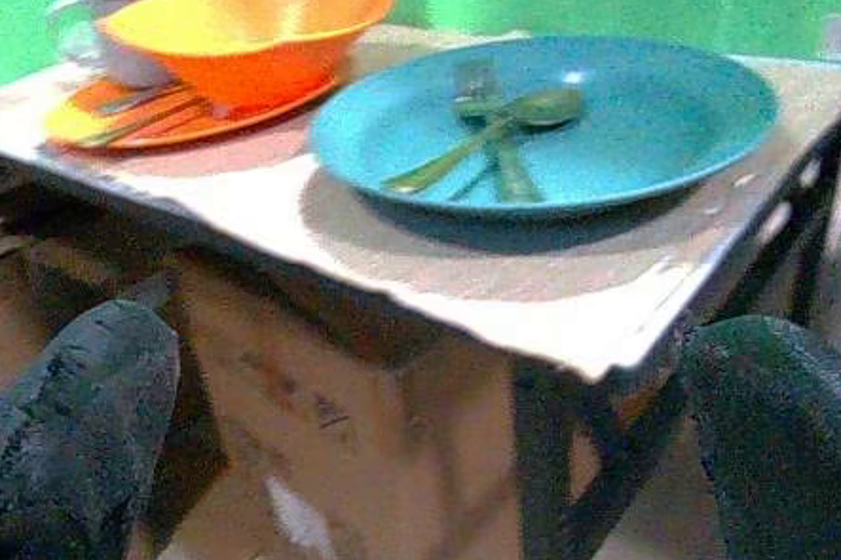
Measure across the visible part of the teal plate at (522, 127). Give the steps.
Physical size ≈ 21.9 cm
Edge pixels: (312, 127), (769, 127)
Size in pixels = 769 − 312 = 457 px
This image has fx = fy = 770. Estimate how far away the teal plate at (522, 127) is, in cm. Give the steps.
Depth = focal length × physical size / size in pixels = 770 × 21.9 / 457 = 36.9 cm
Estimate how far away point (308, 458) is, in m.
0.733
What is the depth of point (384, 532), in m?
0.685
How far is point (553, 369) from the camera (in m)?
0.276
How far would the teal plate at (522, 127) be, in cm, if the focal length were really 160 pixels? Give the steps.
Depth = focal length × physical size / size in pixels = 160 × 21.9 / 457 = 7.7 cm
